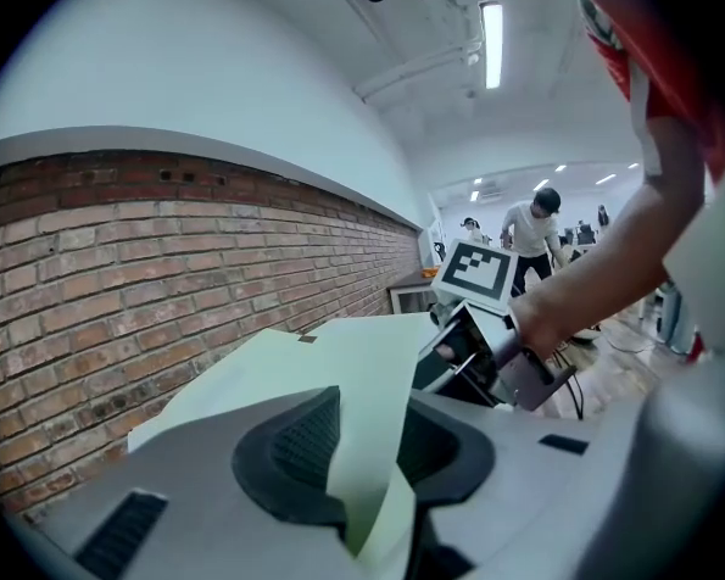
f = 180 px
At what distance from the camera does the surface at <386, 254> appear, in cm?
179.6 centimeters.
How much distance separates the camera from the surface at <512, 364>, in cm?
11.9 centimeters.
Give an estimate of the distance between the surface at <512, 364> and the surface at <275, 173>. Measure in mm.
928 millimeters.
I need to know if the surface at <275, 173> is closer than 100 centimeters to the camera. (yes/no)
Yes.
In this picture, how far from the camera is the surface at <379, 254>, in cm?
164.4 centimeters.
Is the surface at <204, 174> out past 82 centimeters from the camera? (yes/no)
No.
